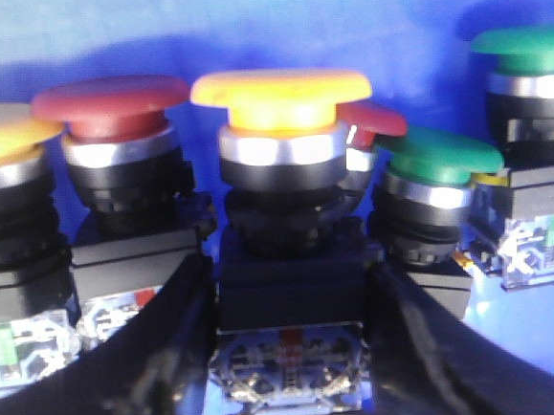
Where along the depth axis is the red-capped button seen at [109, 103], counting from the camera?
0.112 m

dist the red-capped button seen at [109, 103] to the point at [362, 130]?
0.066 m

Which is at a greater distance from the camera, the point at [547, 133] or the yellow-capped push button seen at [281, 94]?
the point at [547, 133]

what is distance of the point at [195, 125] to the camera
0.150 m

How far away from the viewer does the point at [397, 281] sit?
0.097 m

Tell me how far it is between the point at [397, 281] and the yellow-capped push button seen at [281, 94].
0.046 m

